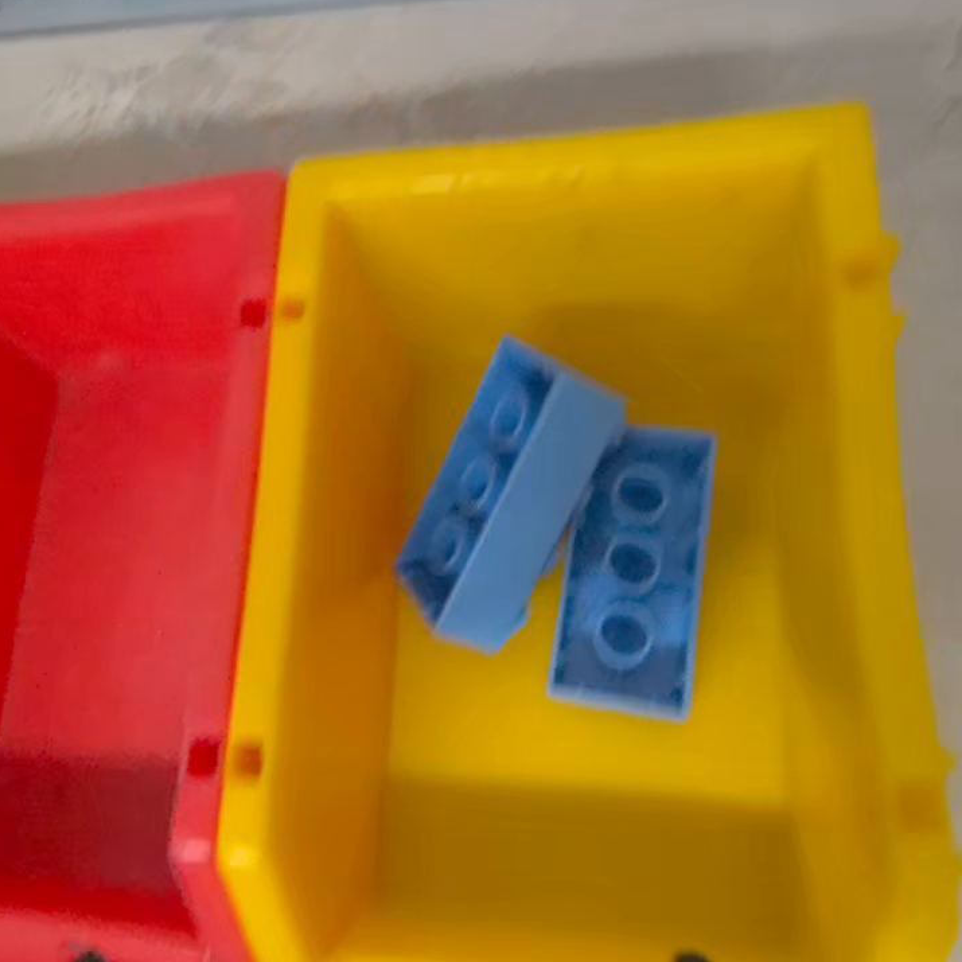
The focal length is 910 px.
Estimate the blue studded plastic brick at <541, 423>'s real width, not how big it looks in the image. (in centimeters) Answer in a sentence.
Measured across, the blue studded plastic brick at <541, 423> comes to 3.3 centimeters.
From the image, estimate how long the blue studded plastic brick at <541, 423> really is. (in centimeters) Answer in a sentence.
Tip to tip, the blue studded plastic brick at <541, 423> measures about 6.2 centimeters.
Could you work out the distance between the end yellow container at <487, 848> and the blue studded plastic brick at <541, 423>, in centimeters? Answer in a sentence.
Taking depth into account, the end yellow container at <487, 848> and the blue studded plastic brick at <541, 423> are 10.0 centimeters apart.
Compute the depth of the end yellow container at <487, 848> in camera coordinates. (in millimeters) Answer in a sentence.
The distance from the camera to the end yellow container at <487, 848> is 226 millimeters.
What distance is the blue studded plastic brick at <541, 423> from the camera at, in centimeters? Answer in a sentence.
In camera coordinates, the blue studded plastic brick at <541, 423> has a depth of 20.1 centimeters.
